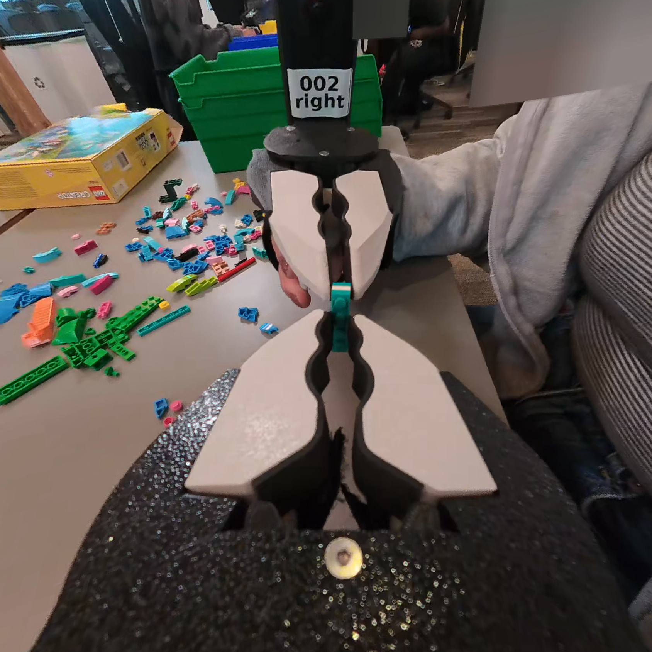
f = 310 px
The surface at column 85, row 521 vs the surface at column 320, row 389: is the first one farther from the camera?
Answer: yes
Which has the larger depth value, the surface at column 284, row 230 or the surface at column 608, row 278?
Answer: the surface at column 608, row 278
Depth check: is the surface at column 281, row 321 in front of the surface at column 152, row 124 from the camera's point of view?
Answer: yes
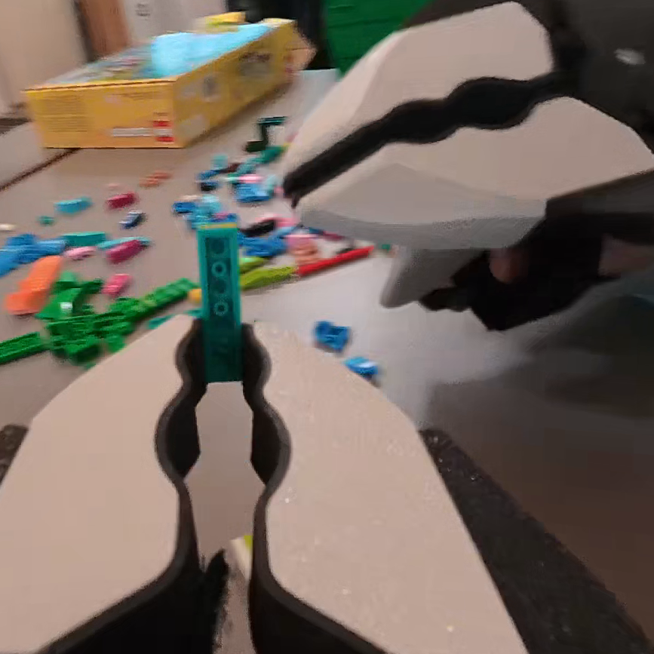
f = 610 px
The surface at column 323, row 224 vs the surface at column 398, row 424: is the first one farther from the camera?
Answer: yes
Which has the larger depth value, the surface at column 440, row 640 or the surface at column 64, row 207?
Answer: the surface at column 64, row 207
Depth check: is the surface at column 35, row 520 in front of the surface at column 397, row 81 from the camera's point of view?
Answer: yes
